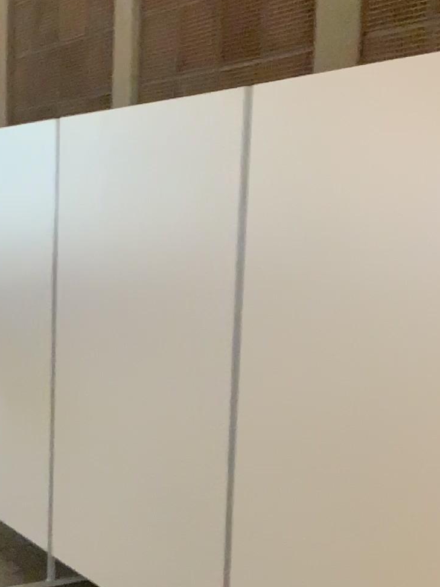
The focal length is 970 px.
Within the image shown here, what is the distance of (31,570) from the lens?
13.3 feet

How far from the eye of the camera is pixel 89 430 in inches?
145

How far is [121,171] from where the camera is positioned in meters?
3.47

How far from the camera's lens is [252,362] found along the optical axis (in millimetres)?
2871

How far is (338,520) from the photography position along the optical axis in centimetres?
257

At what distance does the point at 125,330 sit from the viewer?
3445 millimetres

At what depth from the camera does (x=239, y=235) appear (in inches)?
115

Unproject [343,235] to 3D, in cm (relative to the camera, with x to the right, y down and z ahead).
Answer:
(32, -15, 256)

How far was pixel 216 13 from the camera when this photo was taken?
3429mm

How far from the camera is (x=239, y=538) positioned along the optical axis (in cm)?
292

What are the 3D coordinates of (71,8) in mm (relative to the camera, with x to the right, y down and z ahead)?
(-659, -1257, 4352)

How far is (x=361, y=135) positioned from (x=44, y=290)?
187cm

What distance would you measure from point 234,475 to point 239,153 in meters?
0.97

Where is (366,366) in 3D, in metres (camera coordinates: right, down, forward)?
(0.37, 0.19, 2.49)
